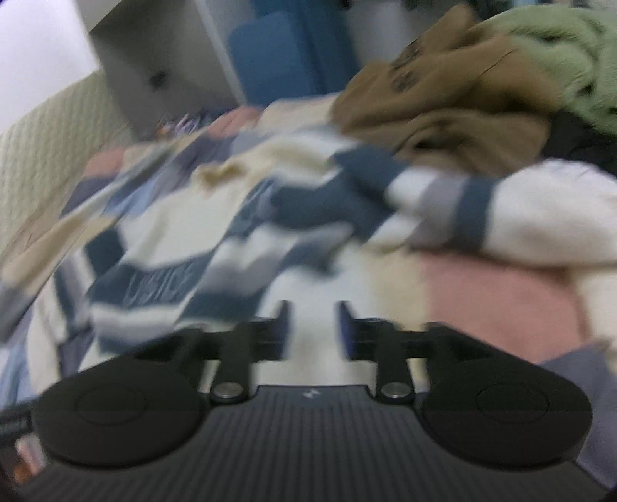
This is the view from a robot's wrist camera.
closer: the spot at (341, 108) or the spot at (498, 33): spot at (498, 33)
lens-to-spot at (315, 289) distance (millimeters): 227
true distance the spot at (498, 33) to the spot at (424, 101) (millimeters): 189
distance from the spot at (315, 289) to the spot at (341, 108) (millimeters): 427
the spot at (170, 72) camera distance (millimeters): 1311
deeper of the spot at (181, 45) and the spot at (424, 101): spot at (181, 45)
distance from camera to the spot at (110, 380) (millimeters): 49
